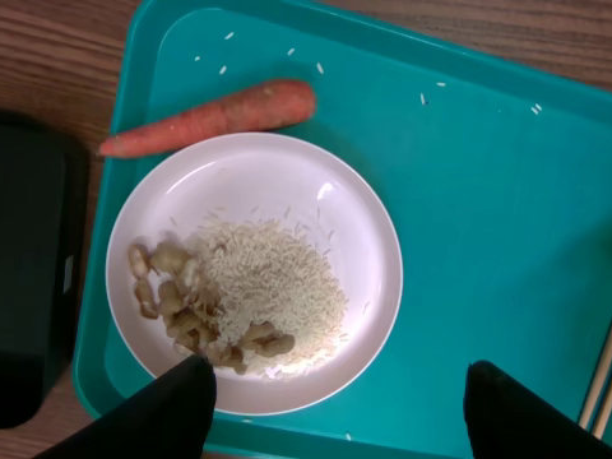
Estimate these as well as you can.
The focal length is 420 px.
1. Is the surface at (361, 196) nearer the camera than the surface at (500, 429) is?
no
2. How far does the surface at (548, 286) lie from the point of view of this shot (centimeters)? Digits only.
29.1
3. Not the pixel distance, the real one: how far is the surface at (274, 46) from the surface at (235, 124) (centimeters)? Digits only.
6.0
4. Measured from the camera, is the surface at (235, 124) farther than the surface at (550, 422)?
yes
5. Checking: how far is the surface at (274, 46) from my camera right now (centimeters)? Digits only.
26.1
